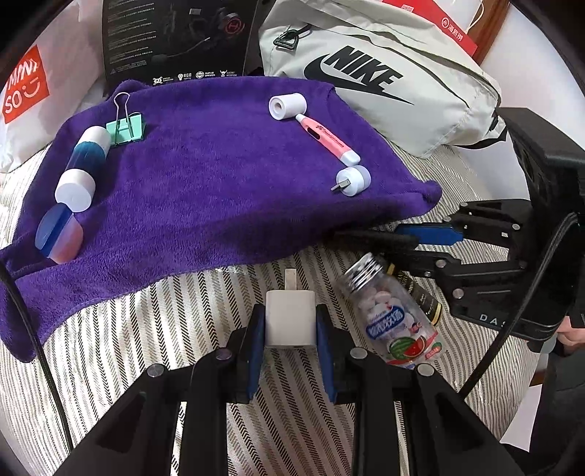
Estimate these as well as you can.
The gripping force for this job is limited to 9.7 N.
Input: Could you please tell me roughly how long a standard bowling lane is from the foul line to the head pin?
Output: About 18.3 metres (60 feet)
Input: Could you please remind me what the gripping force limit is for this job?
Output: The gripping force limit for this job is 9.7 N.
Input: Give me the depth of the surface at (125, 253).
Output: 8.8 cm
Input: Compare the depth of the surface at (351, 401) and the surface at (365, 179). Which is farther?
Output: the surface at (365, 179)
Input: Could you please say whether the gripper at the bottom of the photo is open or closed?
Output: Partly open, around a white object
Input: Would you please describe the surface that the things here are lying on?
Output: They are lying on a light fabric covering with thin dark stripes, part of which has a cloth spread over it.
Input: what depth is the surface at (232, 367) at
Output: 7.3 cm
Input: Who is nearer to the camera, the fuzzy purple cloth towel at pixel (205, 190) or the surface at (231, 120)?
Output: the fuzzy purple cloth towel at pixel (205, 190)
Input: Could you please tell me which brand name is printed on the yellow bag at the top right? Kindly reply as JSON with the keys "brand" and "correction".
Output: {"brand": "Nike", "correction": "The bag is white or off-white, not yellow."}
